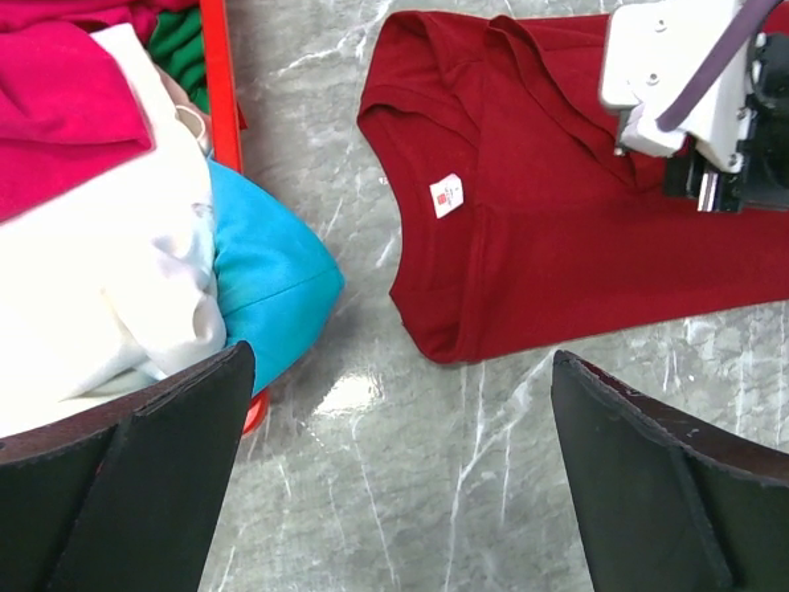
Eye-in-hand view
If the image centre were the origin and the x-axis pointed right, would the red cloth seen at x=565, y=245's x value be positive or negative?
Positive
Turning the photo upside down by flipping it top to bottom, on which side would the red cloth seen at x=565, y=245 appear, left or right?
Right
